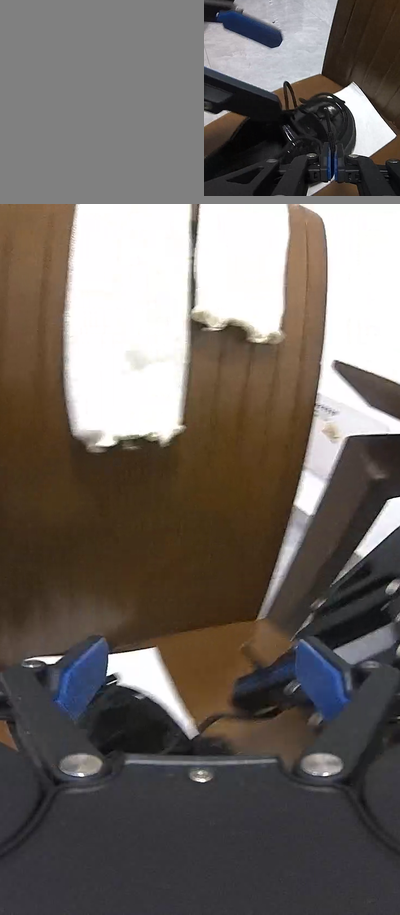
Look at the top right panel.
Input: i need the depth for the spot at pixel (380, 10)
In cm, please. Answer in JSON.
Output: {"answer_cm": 24.1}
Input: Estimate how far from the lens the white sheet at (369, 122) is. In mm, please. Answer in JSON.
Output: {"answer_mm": 338}
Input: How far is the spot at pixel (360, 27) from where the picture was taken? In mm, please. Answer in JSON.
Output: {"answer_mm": 287}
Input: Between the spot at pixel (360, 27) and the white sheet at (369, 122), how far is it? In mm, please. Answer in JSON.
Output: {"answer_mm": 178}
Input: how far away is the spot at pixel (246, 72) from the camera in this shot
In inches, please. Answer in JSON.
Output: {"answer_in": 37.2}
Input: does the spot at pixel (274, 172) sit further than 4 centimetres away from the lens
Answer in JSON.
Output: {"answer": true}
